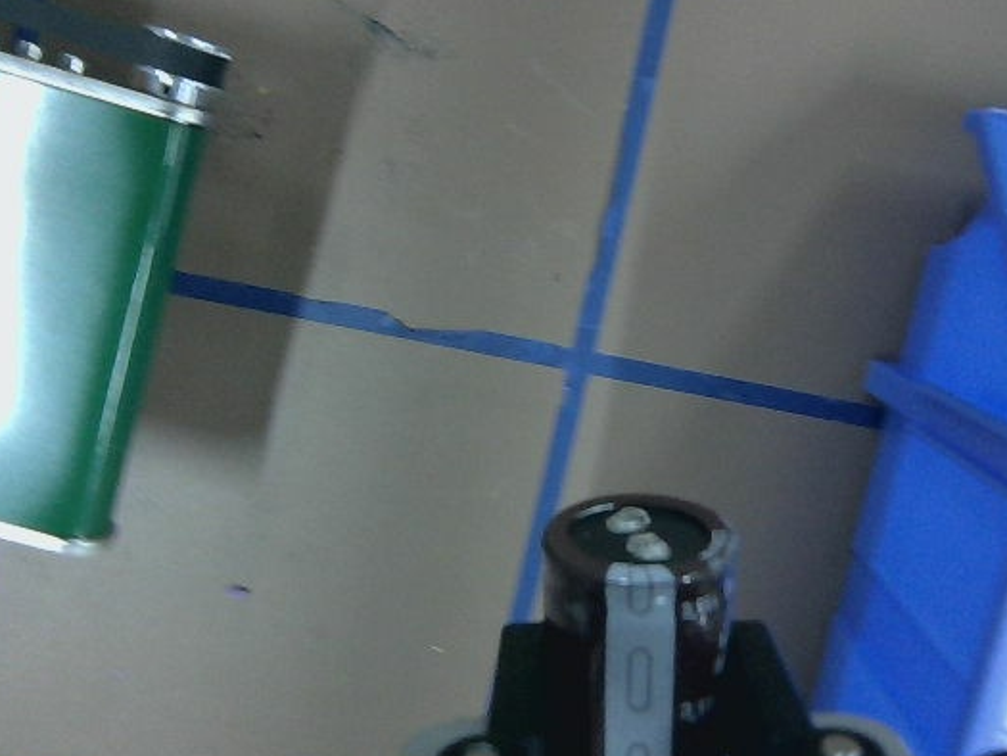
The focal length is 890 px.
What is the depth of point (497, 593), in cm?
39.6
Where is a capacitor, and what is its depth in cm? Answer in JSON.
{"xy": [635, 563], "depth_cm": 13.5}
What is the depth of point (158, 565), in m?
0.38
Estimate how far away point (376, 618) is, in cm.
39.6
